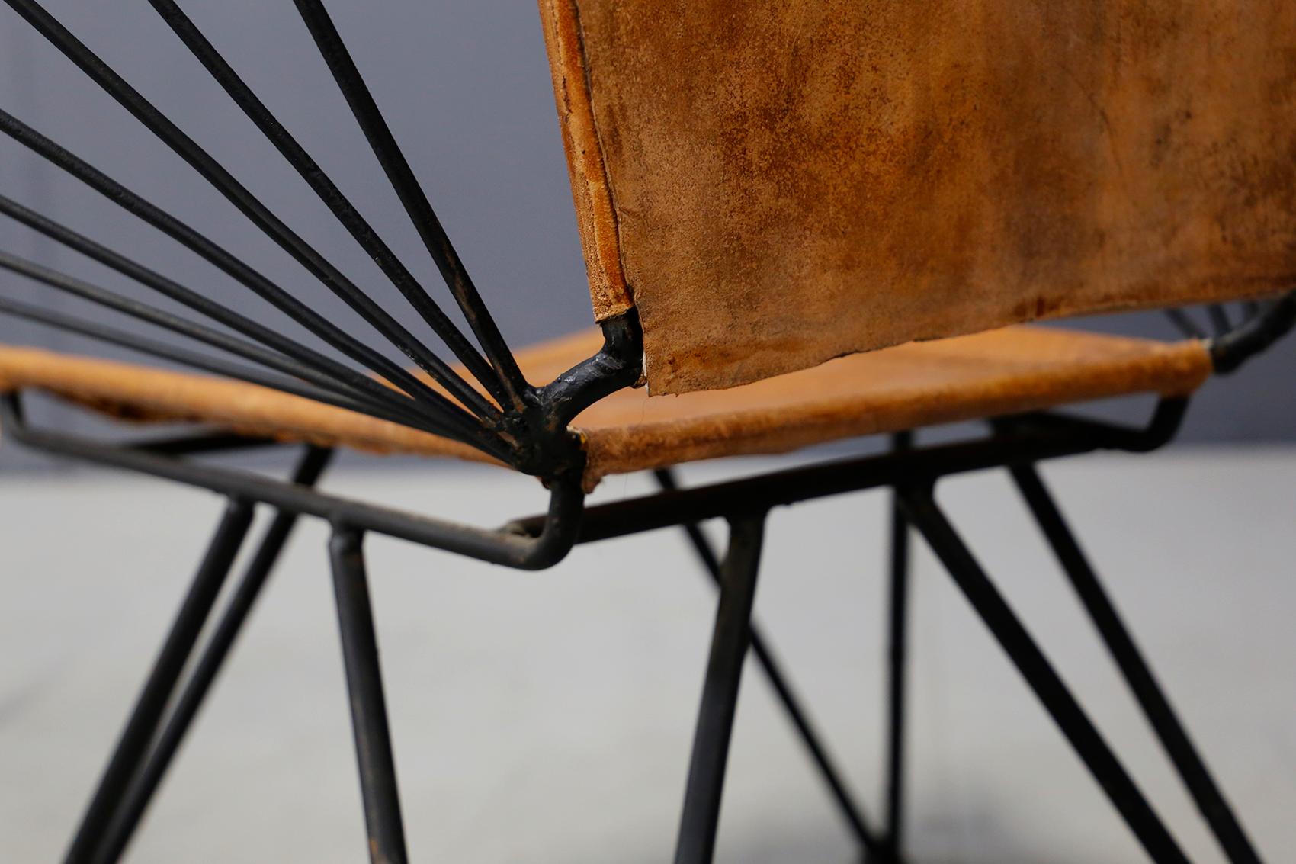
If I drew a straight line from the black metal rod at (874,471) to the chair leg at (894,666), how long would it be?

The black metal rod at (874,471) and the chair leg at (894,666) sit about 0.48 m from each other.

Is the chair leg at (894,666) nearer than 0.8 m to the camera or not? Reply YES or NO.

NO.

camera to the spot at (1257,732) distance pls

The z-distance from the camera to the spot at (1257,732) is 1.83 m.

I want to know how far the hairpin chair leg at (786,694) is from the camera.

The hairpin chair leg at (786,694) sits 1.61 m from the camera.

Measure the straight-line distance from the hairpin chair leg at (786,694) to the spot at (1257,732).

The Euclidean distance from the hairpin chair leg at (786,694) to the spot at (1257,732) measures 0.49 m.

